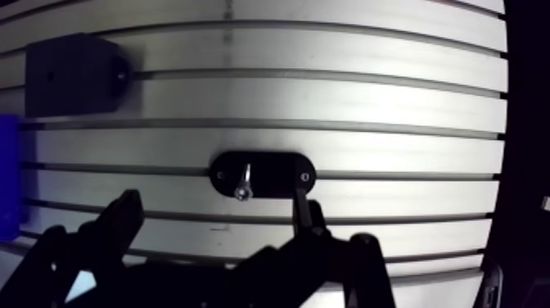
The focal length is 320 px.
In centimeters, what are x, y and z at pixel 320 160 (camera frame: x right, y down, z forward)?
(4.8, -0.2, 31.2)

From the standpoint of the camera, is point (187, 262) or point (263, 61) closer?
point (263, 61)

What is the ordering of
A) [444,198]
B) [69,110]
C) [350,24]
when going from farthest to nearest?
[444,198], [350,24], [69,110]

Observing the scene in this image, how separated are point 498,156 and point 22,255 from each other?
65.1 cm

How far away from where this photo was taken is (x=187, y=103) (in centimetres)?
30.3

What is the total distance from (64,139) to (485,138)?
50.0 centimetres

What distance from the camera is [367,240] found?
4.62 inches

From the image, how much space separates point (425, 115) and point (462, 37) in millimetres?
106

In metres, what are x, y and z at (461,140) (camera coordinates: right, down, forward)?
(0.213, -0.025, 0.306)

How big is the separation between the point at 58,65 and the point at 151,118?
11.3cm

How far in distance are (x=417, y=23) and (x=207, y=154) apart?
0.856 feet

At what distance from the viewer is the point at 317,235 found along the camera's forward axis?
12.1 cm

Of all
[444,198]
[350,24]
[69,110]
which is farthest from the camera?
[444,198]

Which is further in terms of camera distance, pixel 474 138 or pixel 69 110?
pixel 474 138

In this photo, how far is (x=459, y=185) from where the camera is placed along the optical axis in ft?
1.03

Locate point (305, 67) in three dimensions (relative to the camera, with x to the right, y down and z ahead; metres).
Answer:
(0.033, -0.092, 0.294)

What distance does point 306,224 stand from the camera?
0.13m

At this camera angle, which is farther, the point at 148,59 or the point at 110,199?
the point at 110,199

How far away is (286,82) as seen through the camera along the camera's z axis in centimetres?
29.8

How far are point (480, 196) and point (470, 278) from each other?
0.11 m

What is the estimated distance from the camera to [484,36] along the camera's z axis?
283mm

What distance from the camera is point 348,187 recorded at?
31.7cm

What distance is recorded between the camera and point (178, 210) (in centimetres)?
32.3
